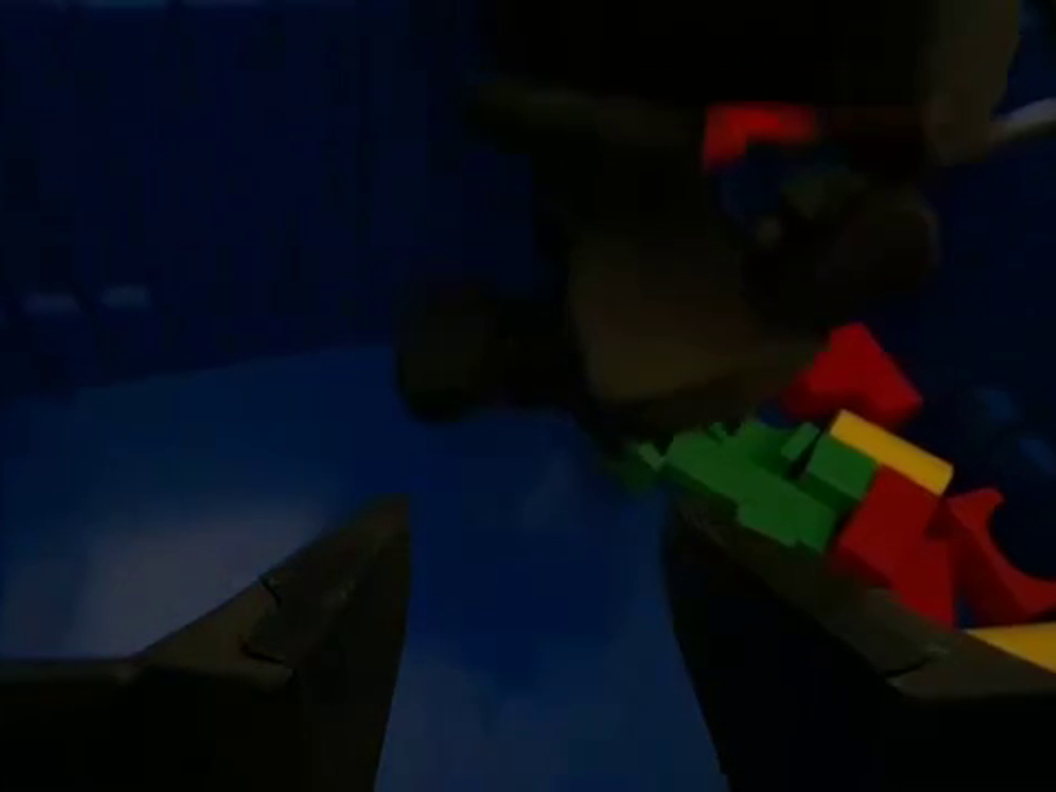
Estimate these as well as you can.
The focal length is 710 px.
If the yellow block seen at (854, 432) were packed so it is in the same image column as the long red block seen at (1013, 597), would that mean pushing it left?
no
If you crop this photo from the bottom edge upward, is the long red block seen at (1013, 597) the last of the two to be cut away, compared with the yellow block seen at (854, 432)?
no
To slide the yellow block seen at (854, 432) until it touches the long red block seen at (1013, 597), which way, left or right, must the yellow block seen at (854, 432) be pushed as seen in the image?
right
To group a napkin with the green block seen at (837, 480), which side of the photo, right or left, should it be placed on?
right
